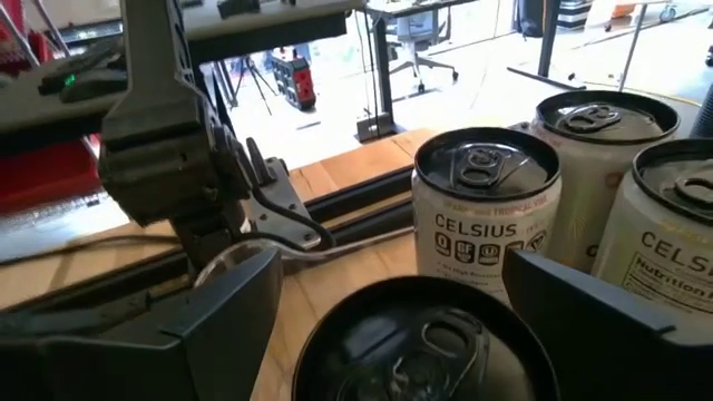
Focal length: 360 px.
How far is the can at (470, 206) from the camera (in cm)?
19.0
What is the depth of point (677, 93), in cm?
238.8
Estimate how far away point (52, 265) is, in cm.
38.0
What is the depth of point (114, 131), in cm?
23.2
